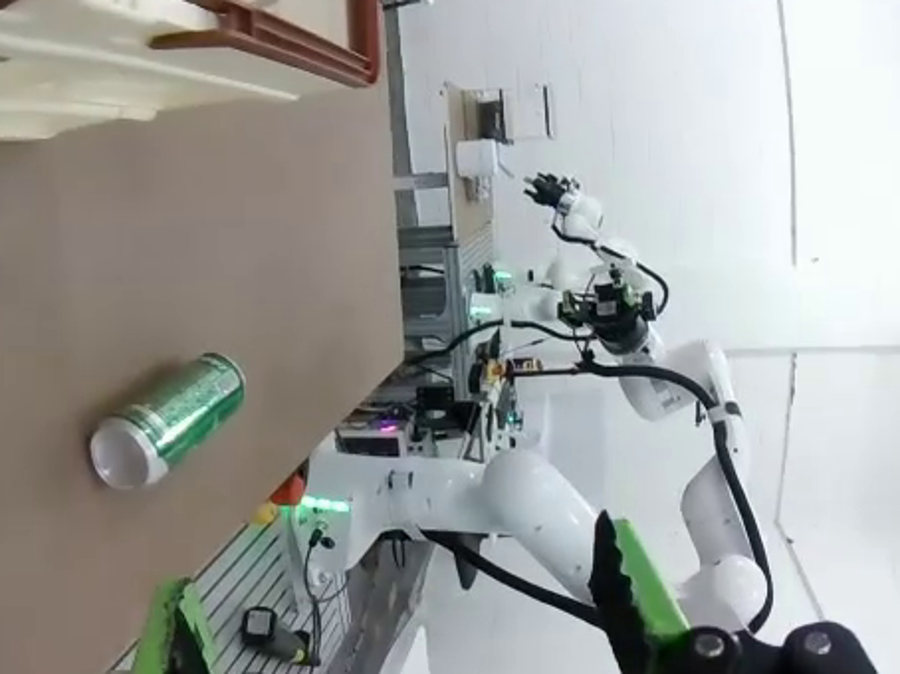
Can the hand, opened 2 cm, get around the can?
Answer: No
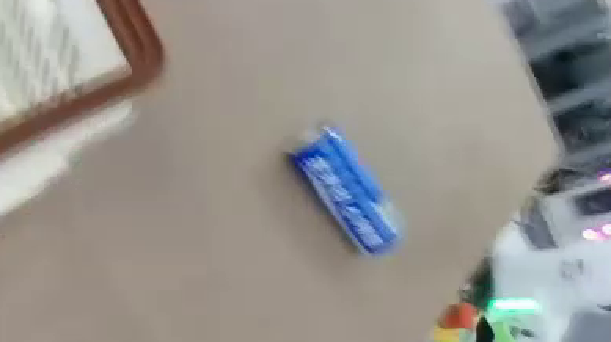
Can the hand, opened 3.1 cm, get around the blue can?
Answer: No
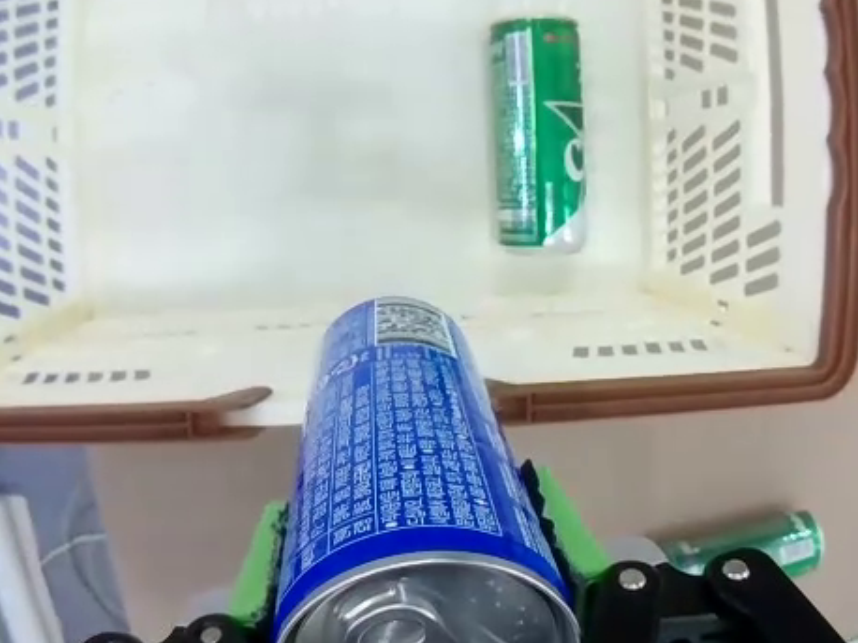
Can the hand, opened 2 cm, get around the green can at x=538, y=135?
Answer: No
